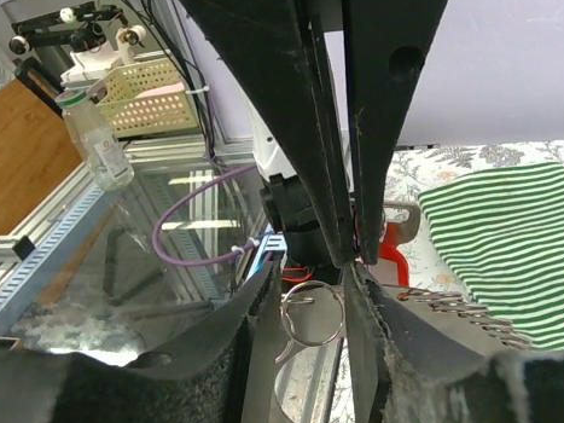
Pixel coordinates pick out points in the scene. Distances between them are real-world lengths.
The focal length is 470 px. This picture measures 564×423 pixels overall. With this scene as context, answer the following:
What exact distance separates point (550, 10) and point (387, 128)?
2.090ft

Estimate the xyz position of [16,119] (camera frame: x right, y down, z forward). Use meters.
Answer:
(-1.131, -0.395, 2.086)

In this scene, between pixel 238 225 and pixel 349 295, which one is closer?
pixel 349 295

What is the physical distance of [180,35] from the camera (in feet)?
2.45

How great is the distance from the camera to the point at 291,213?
18.28 inches

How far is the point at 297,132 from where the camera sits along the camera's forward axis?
114mm

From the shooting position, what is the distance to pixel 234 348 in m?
0.08

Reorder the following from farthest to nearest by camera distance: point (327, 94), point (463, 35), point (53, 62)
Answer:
point (53, 62) → point (463, 35) → point (327, 94)

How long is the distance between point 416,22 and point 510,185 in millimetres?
524

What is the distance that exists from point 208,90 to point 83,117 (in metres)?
0.20

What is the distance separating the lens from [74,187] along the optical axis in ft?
2.89

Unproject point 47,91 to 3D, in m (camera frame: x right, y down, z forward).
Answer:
(-0.746, -0.384, 1.554)

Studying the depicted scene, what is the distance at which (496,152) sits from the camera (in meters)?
0.65

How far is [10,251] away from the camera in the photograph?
72.4cm

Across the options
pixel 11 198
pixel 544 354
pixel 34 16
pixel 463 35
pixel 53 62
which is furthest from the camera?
pixel 11 198

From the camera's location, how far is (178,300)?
0.58 meters

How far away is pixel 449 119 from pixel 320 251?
35.9cm

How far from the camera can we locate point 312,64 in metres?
0.10

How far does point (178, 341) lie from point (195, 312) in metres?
0.48

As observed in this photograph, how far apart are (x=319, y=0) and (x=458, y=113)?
0.70 m

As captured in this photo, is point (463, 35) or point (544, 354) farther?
point (463, 35)

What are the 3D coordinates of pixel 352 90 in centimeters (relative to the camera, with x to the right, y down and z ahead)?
(1.6, -2.7, 10.5)

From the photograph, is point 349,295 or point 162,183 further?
point 162,183
